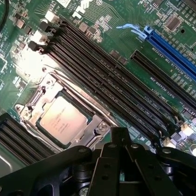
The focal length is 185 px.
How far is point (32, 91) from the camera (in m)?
0.193
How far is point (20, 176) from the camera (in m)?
0.081
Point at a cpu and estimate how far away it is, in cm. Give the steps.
Position in the image: (61, 118)
Endpoints: (48, 109), (76, 134)
Size in pixels = sqrt((76 - 48)**2 + (134 - 109)**2) = 38 px
Actual size ~ 3.8 cm
Distance = focal length * actual size / size in pixels = 185 * 3.8 / 38 = 18.5 cm
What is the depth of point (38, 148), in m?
0.208
